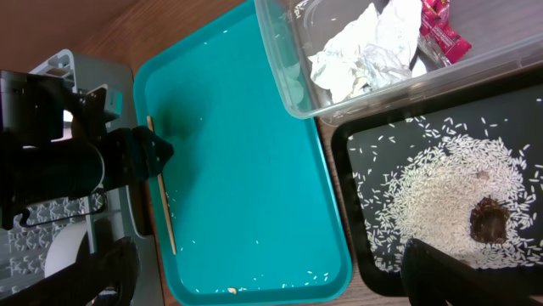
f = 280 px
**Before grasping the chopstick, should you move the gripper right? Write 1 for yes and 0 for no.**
0

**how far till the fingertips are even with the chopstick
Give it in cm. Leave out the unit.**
28.0

